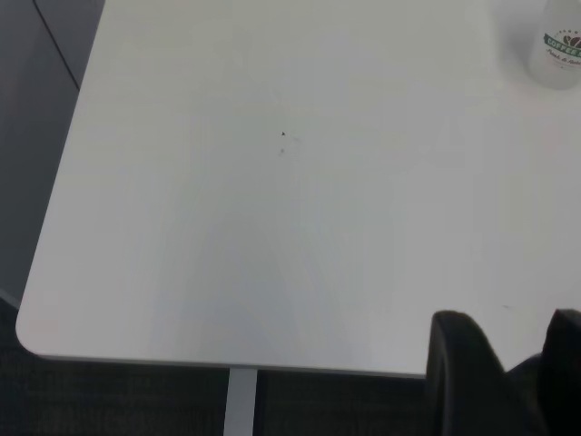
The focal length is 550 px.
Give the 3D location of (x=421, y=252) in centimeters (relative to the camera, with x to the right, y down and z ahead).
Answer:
(11.4, 2.5, 50.7)

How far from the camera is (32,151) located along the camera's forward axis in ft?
3.208

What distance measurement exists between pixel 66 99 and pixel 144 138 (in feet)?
2.006

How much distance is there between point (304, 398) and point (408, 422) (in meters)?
0.220

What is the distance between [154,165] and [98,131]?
7.3 cm

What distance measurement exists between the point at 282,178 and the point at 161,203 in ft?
0.388

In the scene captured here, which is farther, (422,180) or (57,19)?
(57,19)

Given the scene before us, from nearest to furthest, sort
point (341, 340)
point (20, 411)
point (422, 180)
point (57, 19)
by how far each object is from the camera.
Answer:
point (341, 340) → point (422, 180) → point (57, 19) → point (20, 411)

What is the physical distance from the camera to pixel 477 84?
1.948 feet

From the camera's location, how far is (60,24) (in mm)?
1018

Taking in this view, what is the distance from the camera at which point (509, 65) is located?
0.606 meters

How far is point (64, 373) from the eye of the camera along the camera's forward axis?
3.917 ft

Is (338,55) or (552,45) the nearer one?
(552,45)

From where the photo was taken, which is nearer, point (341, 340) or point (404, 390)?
point (341, 340)

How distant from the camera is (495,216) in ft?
1.718

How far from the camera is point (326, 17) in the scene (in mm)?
636

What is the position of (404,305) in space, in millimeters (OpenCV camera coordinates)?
(94, 70, 484)

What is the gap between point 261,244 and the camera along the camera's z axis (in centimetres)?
50.9

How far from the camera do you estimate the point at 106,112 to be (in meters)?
0.576

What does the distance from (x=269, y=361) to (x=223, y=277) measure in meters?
0.085

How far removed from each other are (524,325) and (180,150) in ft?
1.172

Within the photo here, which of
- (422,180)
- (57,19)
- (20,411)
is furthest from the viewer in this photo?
(20,411)

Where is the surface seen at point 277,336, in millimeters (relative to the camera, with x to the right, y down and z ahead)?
(-16, 95, 471)
